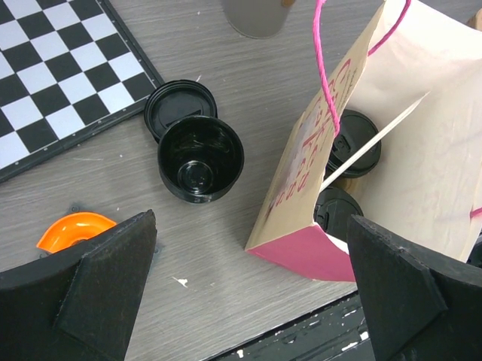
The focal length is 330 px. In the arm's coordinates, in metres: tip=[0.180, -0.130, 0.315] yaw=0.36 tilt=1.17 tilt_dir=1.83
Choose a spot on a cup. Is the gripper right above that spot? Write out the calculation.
Cup: pixel (201, 156)
Where the gripper would land: (201, 257)
Offset right in the picture ≈ -0.009 m
Offset up in the picture ≈ 0.125 m
Picture right, in the arm's axes = (cos(yaw), sin(yaw)) = (cos(0.36), sin(0.36)) = (0.936, 0.352)
Picture up, in the arm's axes = (-sin(yaw), cos(yaw)) = (-0.352, 0.936)
Move = offset right × picture right + offset up × picture up = -0.009 × (0.936, 0.352) + 0.125 × (-0.352, 0.936) = (-0.052, 0.114) m
Target = tip + move = (0.180, -0.130) + (-0.052, 0.114) = (0.128, -0.016) m
Length of the move = √((-0.052)² + 0.114²) = 0.125 m
Lined up (within 0.02 m)? 0.125 ≥ 0.02, so no
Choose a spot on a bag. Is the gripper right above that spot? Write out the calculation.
Bag: pixel (416, 77)
Where the gripper would land: (201, 257)
Offset right in the picture ≈ 0.193 m
Offset up in the picture ≈ 0.170 m
Picture right, in the arm's axes = (cos(yaw), sin(yaw)) = (cos(0.36), sin(0.36)) = (0.936, 0.352)
Picture up, in the arm's axes = (-sin(yaw), cos(yaw)) = (-0.352, 0.936)
Move = offset right × picture right + offset up × picture up = 0.193 × (0.936, 0.352) + 0.170 × (-0.352, 0.936) = (0.121, 0.227) m
Target = tip + move = (0.180, -0.130) + (0.121, 0.227) = (0.301, 0.097) m
Length of the move = √(0.121² + 0.227²) = 0.257 m
Lined up (within 0.02 m)? 0.257 ≥ 0.02, so no
